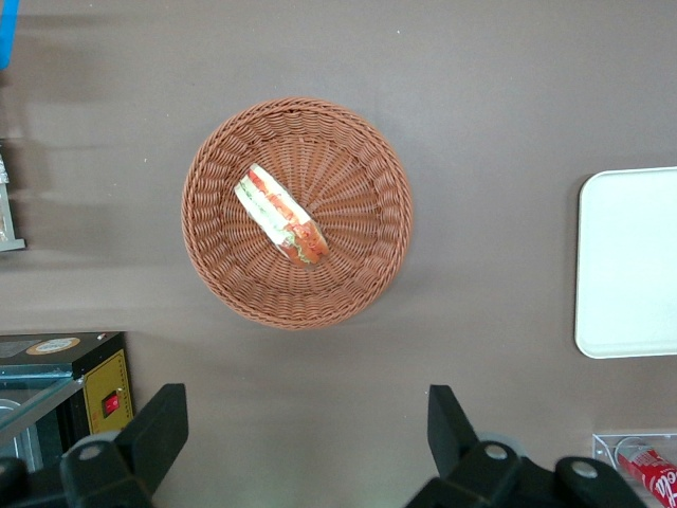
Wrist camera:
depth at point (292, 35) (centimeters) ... 54
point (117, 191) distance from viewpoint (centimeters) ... 58
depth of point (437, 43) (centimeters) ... 54
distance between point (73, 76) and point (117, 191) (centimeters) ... 16
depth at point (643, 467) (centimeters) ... 55
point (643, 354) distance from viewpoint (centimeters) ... 59
